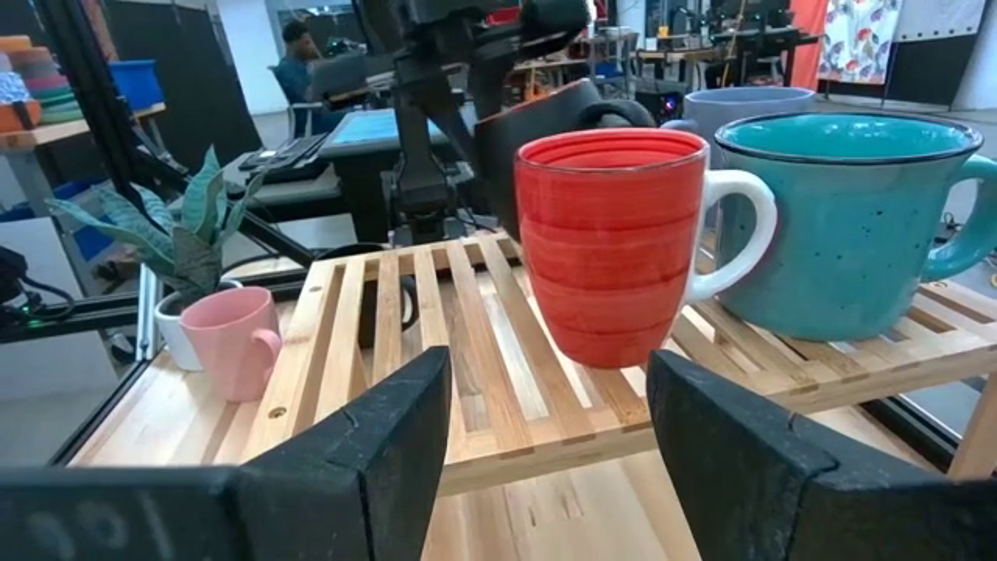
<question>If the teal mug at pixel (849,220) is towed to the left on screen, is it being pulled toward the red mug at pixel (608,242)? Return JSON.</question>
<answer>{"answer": "yes"}</answer>
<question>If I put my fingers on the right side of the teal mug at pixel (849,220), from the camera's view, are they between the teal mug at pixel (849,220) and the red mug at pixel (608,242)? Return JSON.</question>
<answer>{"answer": "no"}</answer>
